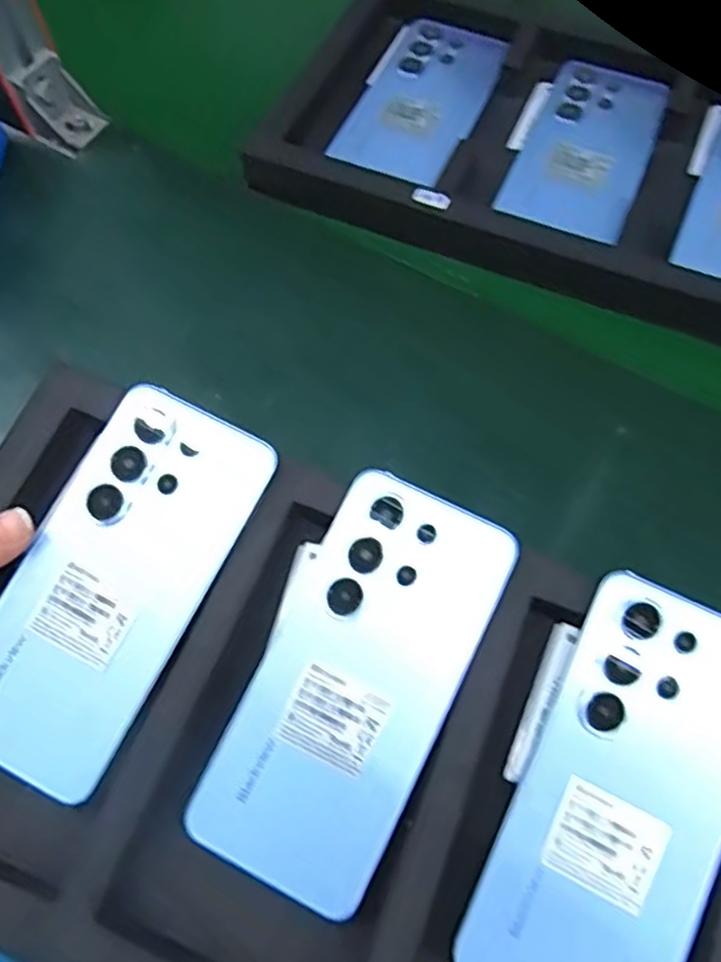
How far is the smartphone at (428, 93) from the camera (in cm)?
47.0
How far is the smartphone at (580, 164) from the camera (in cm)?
45.2
